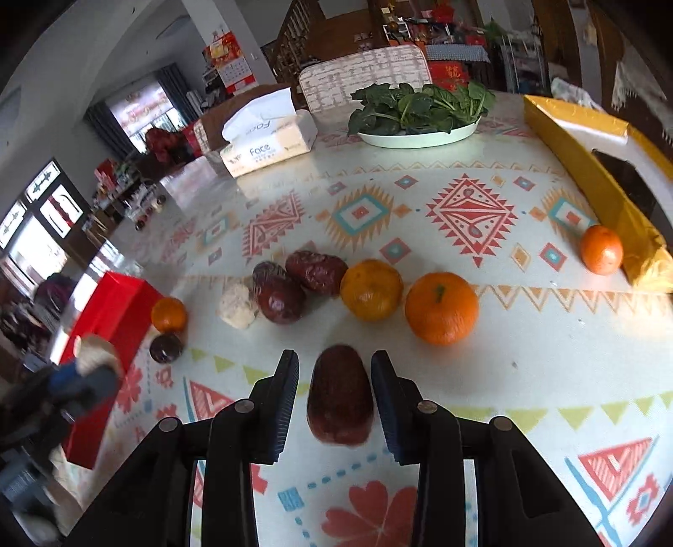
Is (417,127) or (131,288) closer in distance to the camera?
(417,127)

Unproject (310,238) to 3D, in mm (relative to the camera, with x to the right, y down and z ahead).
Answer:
(-19, -43, 212)

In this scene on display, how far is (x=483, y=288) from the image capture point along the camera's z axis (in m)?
0.132

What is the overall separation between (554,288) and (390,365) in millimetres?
114

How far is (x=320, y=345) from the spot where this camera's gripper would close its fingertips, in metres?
0.022

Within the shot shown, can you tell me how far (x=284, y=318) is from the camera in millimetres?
146

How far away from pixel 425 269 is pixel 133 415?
0.269 meters

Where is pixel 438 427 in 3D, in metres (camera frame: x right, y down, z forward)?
(0.032, 0.042, 0.066)

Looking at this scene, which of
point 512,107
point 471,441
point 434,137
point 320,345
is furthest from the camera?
point 512,107

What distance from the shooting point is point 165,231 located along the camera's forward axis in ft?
1.233

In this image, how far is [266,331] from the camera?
0.168 metres

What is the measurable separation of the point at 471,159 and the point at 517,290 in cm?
16.3

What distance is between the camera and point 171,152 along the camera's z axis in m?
2.748

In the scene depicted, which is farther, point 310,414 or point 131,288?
point 131,288

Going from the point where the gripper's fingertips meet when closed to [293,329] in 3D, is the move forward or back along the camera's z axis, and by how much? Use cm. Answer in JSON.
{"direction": "forward", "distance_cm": 3.3}

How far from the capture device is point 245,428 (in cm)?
6.8

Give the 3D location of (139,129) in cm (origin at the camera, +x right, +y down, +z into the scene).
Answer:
(-436.6, -364.4, 375.0)

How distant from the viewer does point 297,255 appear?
0.545 ft

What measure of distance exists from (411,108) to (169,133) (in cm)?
386.6

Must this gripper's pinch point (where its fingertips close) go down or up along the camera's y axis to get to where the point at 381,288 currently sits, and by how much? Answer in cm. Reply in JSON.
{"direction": "up", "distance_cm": 3.8}

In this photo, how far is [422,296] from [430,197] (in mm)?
121

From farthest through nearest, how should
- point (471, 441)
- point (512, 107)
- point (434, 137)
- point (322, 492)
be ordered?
1. point (512, 107)
2. point (434, 137)
3. point (322, 492)
4. point (471, 441)

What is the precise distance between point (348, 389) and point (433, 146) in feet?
0.880

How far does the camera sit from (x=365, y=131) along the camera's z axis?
26.9 cm

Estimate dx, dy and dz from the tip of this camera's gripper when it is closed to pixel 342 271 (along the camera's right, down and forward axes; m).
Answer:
(0.005, -0.048, 0.021)

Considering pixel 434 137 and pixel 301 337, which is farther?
pixel 434 137

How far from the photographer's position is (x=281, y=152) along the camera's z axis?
0.334m
